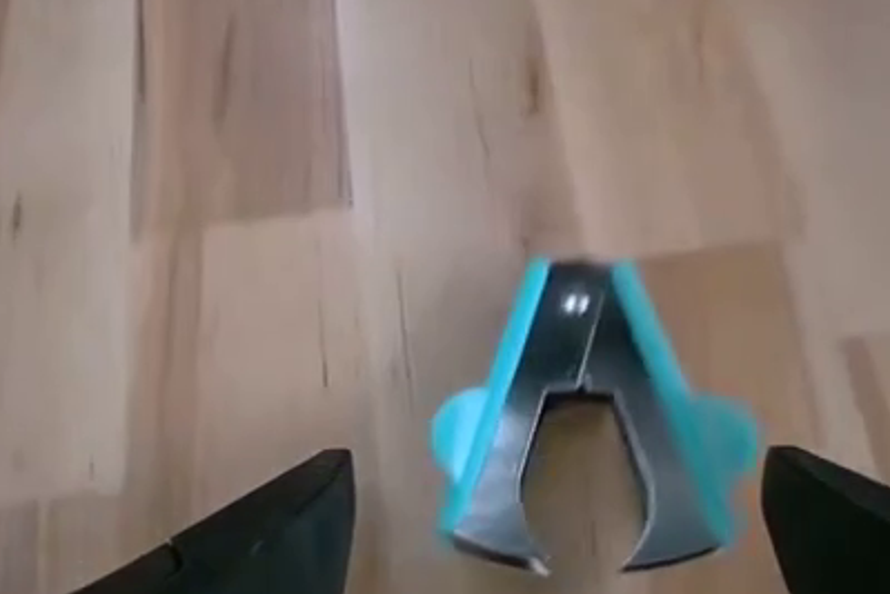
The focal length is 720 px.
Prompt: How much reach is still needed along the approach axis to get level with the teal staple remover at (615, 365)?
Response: Approx. 15mm

